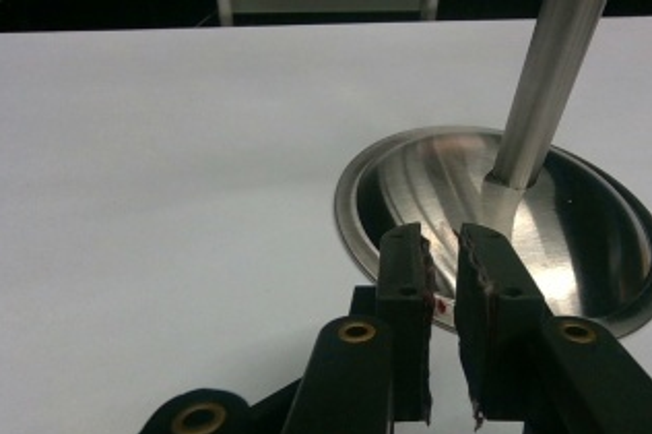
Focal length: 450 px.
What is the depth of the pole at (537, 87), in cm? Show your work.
True size ≈ 1.7 cm
Endpoints: (520, 80), (566, 99)
Size in pixels = √((566 − 520)² + (99 − 80)²) = 50 px
Distance = focal length × true size ÷ size in pixels = 450 × 1.7 ÷ 50 = 15.3 cm
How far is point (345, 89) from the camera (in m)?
0.273
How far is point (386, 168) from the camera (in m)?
0.204
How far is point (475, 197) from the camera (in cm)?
19.2
